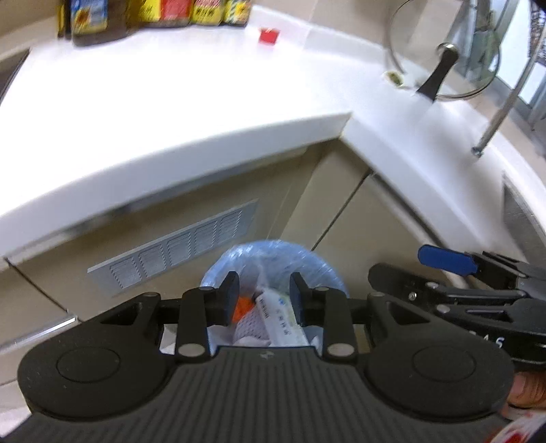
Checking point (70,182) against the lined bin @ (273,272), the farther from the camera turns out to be the lined bin @ (273,272).
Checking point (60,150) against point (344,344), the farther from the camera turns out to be point (60,150).
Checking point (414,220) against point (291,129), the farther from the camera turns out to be point (414,220).
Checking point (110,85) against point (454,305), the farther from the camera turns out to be point (110,85).
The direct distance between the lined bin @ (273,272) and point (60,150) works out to 383 millimeters.
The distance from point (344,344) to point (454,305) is 74 millimeters.
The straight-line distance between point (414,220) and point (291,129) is 183 millimeters.
